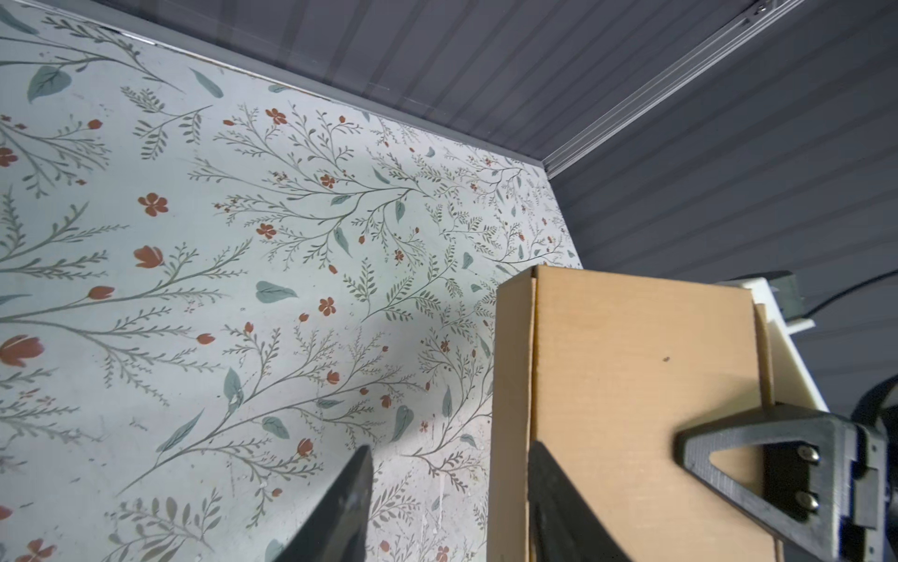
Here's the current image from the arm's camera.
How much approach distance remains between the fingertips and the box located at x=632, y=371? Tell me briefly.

About 5.3 cm along the axis.

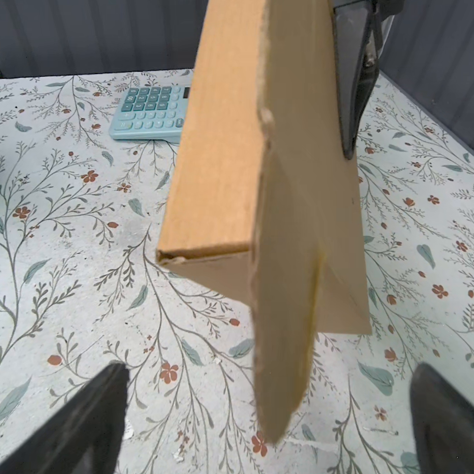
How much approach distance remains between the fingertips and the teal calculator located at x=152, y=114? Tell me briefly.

About 40.8 cm along the axis.

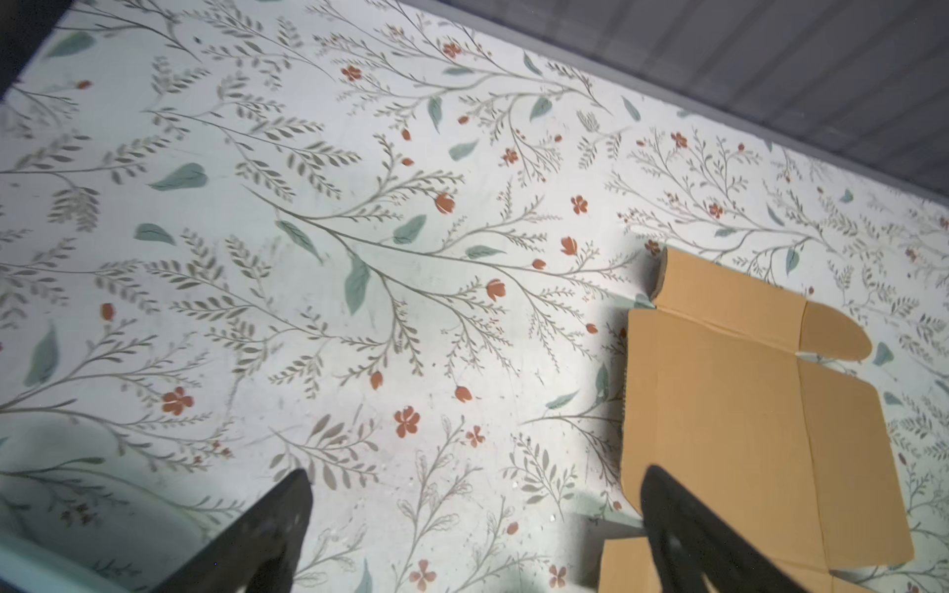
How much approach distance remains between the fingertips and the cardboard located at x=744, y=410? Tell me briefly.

About 13.8 cm along the axis.

